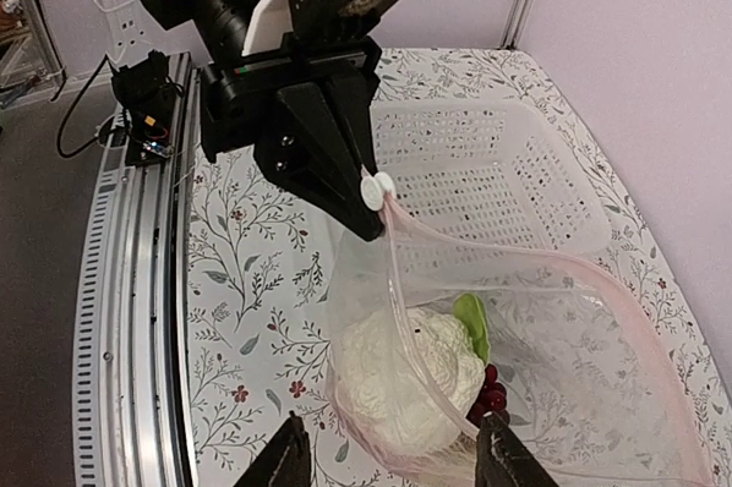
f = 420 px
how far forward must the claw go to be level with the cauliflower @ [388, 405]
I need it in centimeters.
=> Around 11.6 cm forward.
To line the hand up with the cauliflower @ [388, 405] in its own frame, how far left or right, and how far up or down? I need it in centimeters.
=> The gripper should go 0.1 cm right and 13.1 cm down.
